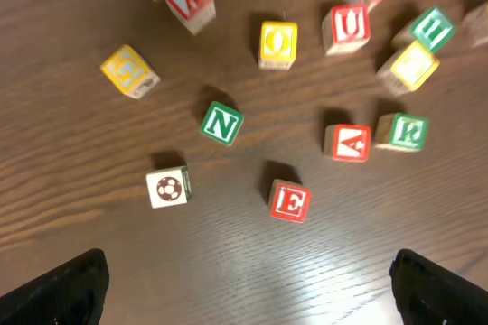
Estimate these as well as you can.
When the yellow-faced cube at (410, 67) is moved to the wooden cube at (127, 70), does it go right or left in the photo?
left
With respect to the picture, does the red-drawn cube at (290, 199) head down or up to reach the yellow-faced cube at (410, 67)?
up
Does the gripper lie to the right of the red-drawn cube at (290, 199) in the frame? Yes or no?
no
